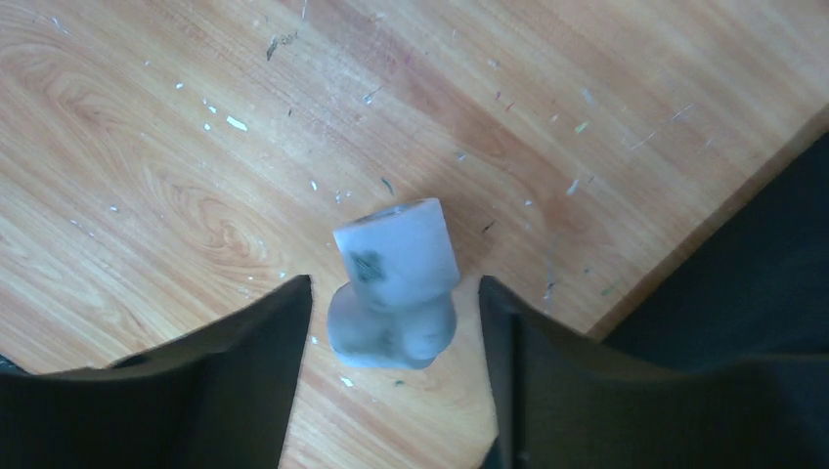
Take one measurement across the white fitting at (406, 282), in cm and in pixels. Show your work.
Actual size ~ 3.4 cm
Endpoints: (350, 279), (456, 285)
Apparent size = sqrt((456 - 350)**2 + (285 - 279)**2) = 106 px
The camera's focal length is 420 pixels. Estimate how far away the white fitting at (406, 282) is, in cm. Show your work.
Depth = focal length * actual size / apparent size = 420 * 3.4 / 106 = 13.5 cm
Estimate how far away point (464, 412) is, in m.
0.19
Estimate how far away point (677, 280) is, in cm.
14.7
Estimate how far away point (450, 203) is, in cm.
15.8
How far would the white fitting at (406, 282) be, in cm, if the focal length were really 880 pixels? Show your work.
Depth = focal length * actual size / apparent size = 880 * 3.4 / 106 = 28.2 cm
